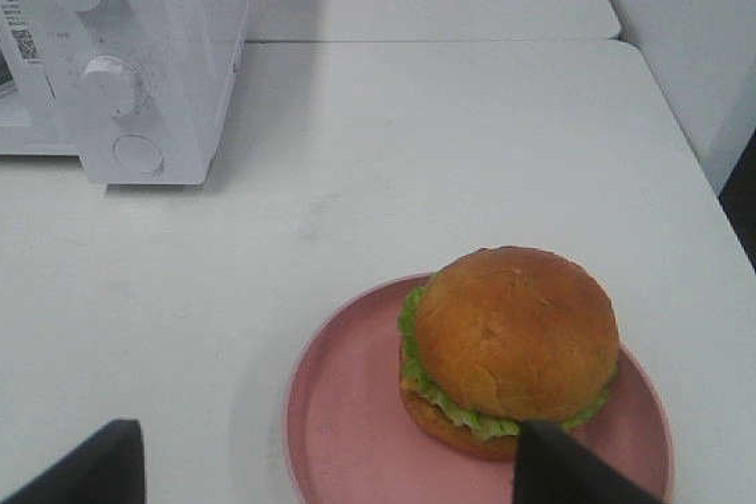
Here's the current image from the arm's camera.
Input: What's the forward offset of the burger located at 511,338 from the fingertips along the tool axis?
Output: Approximately 6.9 inches.
Input: lateral/vertical alignment correction for the pink plate located at 358,464
Output: Right by 0.8 inches, then down by 6.0 inches.
Input: How far does the TCP still need to travel forward to reach the level of the pink plate located at 358,464?
Output: Approximately 8.4 inches.
Input: What lateral correction lines the TCP up with the burger located at 511,338?
Output: Right by 3.4 inches.
